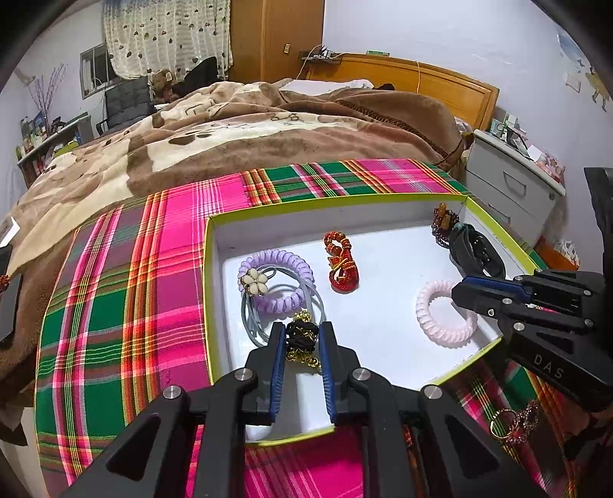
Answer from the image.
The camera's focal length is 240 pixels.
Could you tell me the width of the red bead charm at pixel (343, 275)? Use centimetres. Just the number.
1.7

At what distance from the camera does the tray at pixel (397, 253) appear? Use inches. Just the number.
7.5

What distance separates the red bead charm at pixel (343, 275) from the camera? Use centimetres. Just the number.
16.1

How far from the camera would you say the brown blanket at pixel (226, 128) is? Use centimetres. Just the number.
59.8

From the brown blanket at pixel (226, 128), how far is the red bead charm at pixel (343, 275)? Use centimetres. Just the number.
66.6

